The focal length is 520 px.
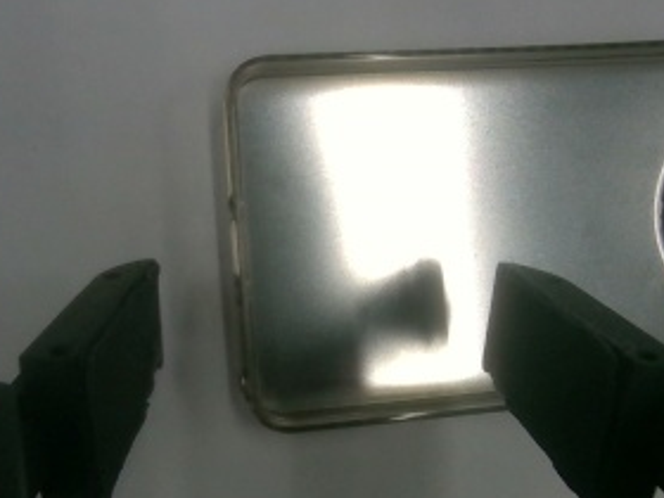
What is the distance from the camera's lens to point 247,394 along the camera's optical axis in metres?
0.119

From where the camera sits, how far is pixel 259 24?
0.384ft

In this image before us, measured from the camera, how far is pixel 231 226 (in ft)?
0.384

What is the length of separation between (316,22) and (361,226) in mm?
48

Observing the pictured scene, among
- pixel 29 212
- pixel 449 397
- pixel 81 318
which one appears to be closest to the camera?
pixel 81 318

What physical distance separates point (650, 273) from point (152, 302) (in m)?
0.122

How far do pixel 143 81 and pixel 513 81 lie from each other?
0.087m

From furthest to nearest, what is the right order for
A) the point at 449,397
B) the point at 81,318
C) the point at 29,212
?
the point at 449,397 > the point at 29,212 > the point at 81,318

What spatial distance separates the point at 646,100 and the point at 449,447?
98mm

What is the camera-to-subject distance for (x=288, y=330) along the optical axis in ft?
0.395

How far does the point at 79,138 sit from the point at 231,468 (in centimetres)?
8.4

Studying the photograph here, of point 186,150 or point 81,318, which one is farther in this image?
point 186,150

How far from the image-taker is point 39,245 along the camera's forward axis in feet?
0.357

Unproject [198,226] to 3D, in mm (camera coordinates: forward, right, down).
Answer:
(116, -31, -5)

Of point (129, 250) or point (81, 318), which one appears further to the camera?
point (129, 250)

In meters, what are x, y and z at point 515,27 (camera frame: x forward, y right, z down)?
(0.129, 0.044, -0.053)

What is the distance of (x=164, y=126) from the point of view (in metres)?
0.113

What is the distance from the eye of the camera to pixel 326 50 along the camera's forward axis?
4.74 inches

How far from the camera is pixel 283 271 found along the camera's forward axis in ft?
0.393

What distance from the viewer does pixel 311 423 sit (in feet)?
0.399

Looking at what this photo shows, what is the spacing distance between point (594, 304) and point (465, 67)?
6.9 cm

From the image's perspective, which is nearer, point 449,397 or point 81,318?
point 81,318

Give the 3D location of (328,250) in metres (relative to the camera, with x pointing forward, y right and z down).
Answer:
(0.122, -0.001, 0.000)
